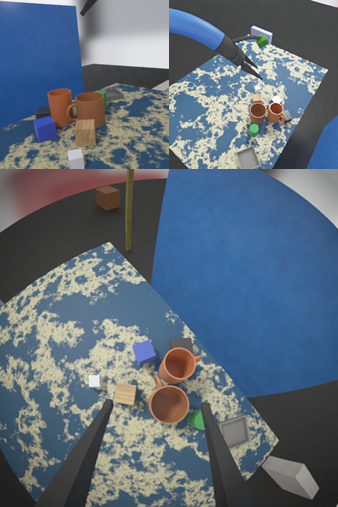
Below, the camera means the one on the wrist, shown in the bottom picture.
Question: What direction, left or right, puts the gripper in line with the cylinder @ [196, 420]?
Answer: right

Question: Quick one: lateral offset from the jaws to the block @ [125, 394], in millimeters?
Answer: 100 to the left

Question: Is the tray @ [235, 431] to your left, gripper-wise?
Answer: No

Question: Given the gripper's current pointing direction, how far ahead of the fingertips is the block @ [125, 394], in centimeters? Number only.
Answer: 20.3

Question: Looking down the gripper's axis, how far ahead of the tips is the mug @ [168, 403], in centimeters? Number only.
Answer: 23.6

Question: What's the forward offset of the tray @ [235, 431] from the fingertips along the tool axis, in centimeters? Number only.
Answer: 19.3

